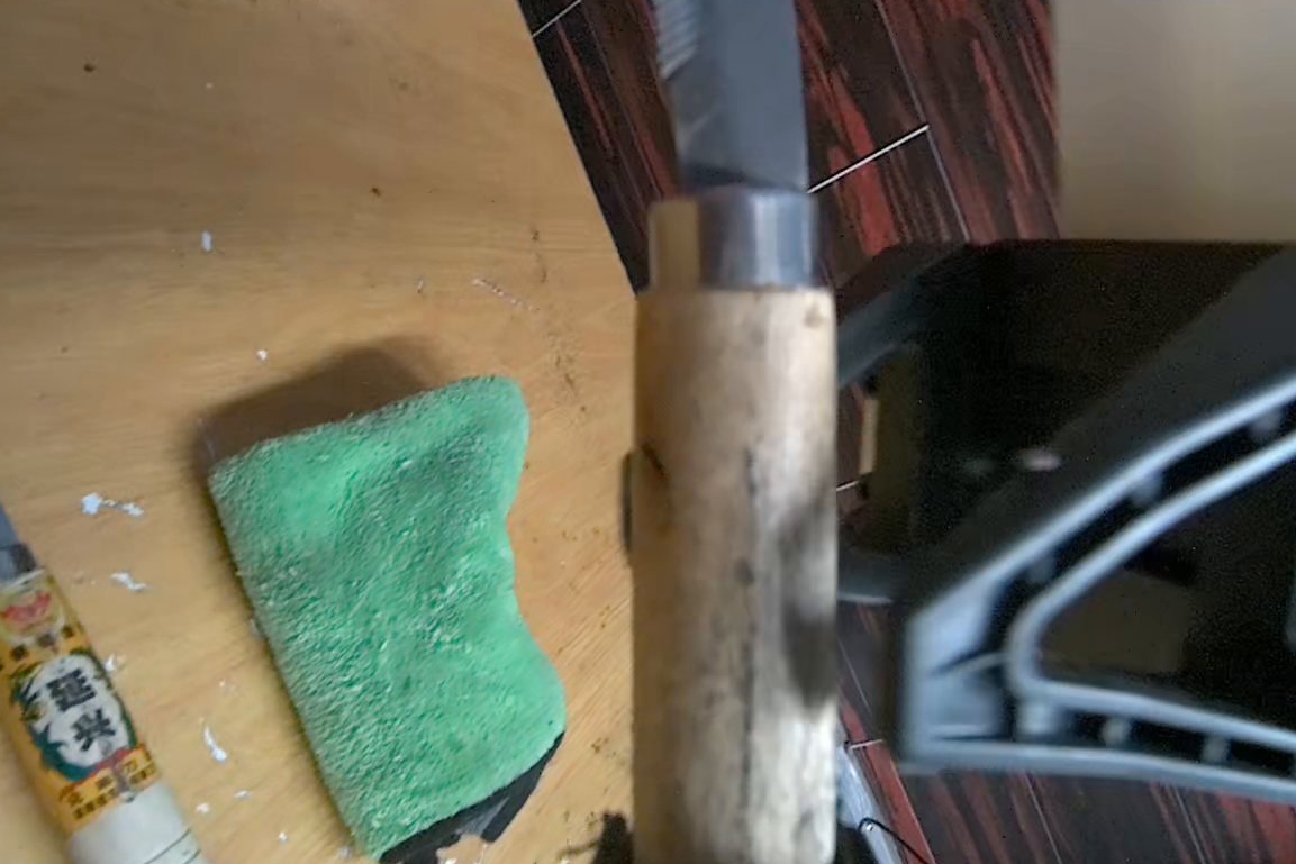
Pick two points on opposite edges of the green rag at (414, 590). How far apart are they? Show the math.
True size ≈ 13.6 cm
Edge pixels: (357, 415), (483, 800)
Apparent size = sqrt((483 - 357)^2 + (800 - 415)^2) = 405 px
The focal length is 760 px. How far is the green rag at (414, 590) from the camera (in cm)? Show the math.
Depth = focal length * true size / apparent size = 760 * 13.6 / 405 = 25.5 cm
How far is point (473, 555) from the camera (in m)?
0.285
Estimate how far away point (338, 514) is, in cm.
25.7
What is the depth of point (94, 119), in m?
0.270
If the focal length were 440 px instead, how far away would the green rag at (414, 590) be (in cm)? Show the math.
Depth = focal length * true size / apparent size = 440 * 13.6 / 405 = 14.8 cm
